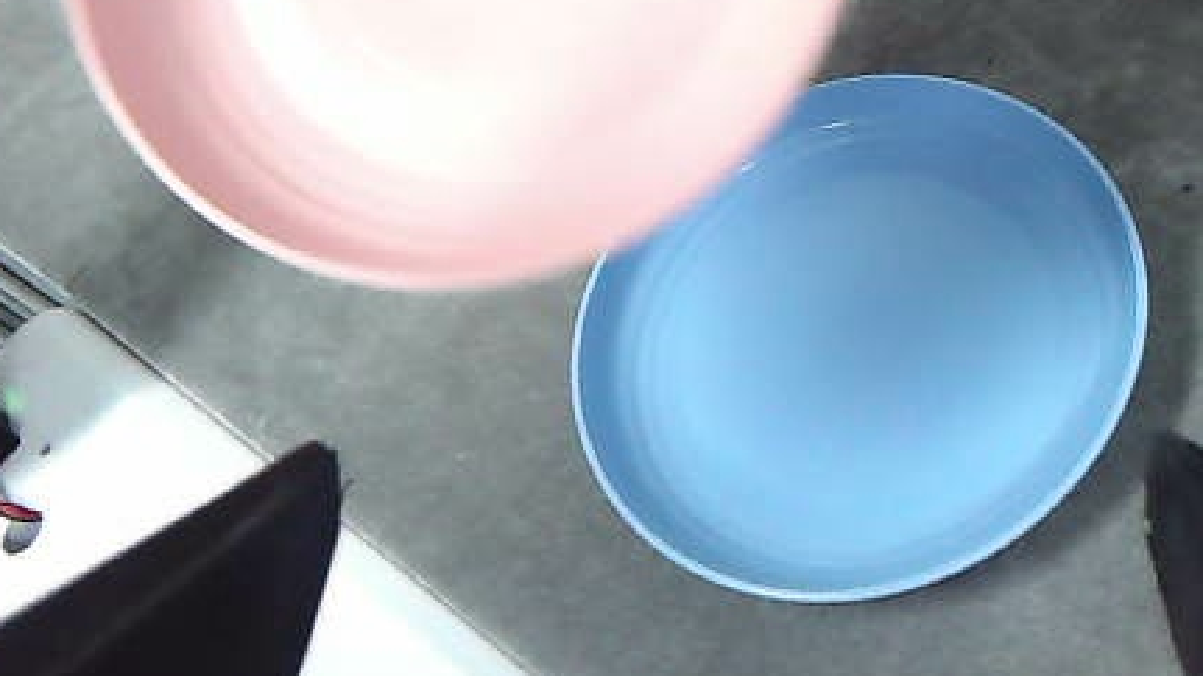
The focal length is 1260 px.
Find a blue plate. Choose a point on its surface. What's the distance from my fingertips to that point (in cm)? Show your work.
Where the fingertips would meet: pixel (752, 480), depth ≈ 12.3 cm
Blue plate: pixel (847, 378), depth ≈ 42.6 cm
Forward = object depth - fingertip depth = 42.6 - 12.3 = 30.3 cm
Right of the fingertips ≈ 3.4 cm
Down from the fingertips ≈ 3.8 cm
Distance = √(forward² + right² + down²) = √(30.3² + 3.4² + 3.8²) = 30.7 cm
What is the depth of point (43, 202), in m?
0.648
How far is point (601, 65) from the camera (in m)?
0.333
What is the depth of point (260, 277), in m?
0.565
